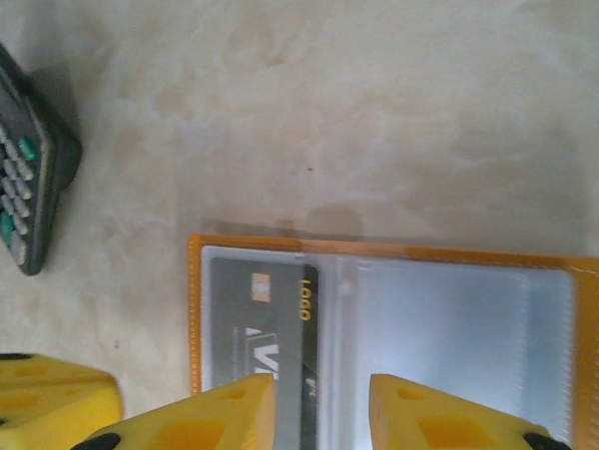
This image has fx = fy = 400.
Input: Compute the distance between the fingertips and the dark grey VIP card seen at column 263, row 301. Answer in meters. Return JSON.
Output: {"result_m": 0.070}
